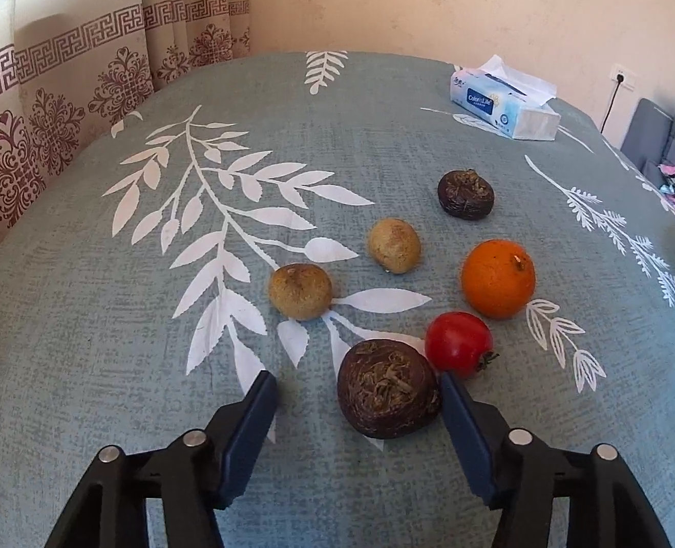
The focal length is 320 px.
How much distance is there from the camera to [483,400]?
0.386ft

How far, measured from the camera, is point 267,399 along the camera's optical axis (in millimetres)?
105

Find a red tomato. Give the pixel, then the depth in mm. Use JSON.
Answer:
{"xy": [458, 343], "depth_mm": 114}

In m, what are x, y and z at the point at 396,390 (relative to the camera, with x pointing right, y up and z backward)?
(0.020, -0.040, -0.101)

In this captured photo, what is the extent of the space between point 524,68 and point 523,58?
4.4 centimetres

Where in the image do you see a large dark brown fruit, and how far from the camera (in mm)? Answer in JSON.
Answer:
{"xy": [387, 389], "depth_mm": 101}

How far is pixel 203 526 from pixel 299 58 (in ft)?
1.742

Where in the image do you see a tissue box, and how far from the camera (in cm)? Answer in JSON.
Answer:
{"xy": [507, 105], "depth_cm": 27.6}

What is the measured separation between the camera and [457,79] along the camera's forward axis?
1.088 ft

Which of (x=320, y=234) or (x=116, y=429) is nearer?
(x=116, y=429)

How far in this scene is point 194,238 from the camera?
0.578 feet

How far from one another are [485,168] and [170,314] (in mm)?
258

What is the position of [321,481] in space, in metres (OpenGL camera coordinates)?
(-0.007, -0.074, -0.096)

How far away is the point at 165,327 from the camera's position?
0.136 meters

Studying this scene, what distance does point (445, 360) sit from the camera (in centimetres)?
11.5

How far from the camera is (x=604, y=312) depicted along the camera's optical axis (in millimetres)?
147

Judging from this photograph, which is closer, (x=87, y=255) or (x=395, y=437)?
(x=395, y=437)

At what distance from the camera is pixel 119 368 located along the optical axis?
0.390 ft

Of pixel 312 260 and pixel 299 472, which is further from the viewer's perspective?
pixel 312 260

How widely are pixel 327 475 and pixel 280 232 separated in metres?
0.129
